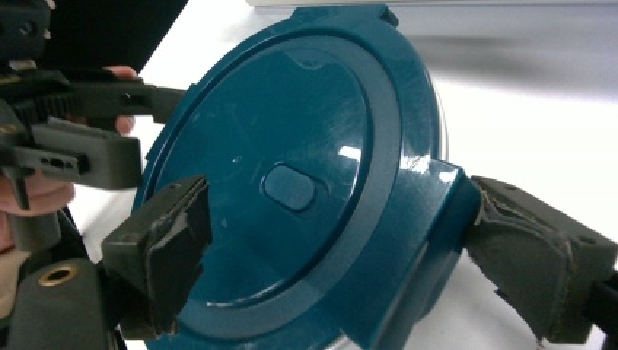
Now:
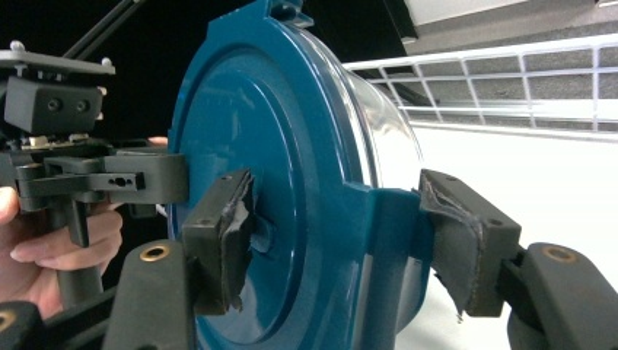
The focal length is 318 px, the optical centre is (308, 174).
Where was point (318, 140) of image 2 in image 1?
moved
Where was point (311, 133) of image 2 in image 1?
moved
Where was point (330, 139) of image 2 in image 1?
moved
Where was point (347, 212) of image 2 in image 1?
moved
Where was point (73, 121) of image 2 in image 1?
moved
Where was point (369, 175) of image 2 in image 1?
moved
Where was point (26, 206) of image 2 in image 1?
out of view
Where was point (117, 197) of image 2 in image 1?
moved
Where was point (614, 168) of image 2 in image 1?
out of view
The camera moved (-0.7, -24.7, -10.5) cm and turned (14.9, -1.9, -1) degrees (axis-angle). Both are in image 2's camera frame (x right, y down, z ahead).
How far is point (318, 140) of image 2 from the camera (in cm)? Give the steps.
Match in image 1: it moved, so can't triangulate
Estimated depth: about 8.0 cm
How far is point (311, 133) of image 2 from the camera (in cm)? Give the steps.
Match in image 1: it moved, so can't triangulate
Estimated depth: about 8.2 cm
